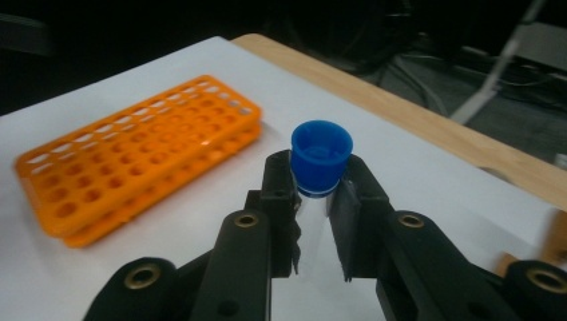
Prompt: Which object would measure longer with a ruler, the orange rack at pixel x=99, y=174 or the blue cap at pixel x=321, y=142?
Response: the orange rack

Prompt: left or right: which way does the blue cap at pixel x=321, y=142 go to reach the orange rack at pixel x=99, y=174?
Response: left

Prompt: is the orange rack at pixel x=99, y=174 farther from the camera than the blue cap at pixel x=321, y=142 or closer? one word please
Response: farther

